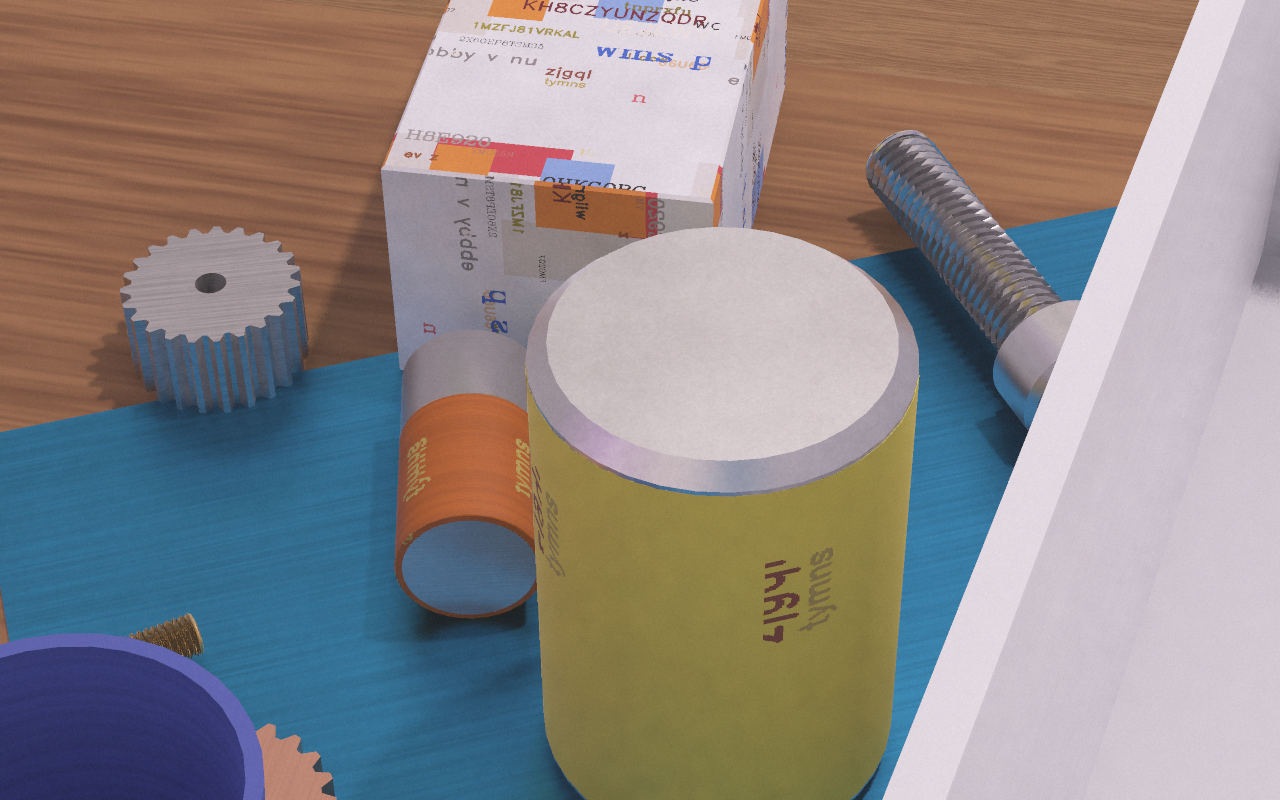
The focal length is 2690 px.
Looking at this photo, what's the depth of the box at [570, 147], in cm? Round it. Reply in plain English. Answer: The box at [570, 147] sits about 62 cm away.
Can you tell how far the bolt at [975, 264] is from the camera, in cm? Round it. Reply in plain English. Answer: 65 cm, roughly.
I'm trying to figure out if the battery at [465, 477] or the surface at [289, 37] is closer to the camera. Which? Reply in plain English. Answer: That's the battery at [465, 477].
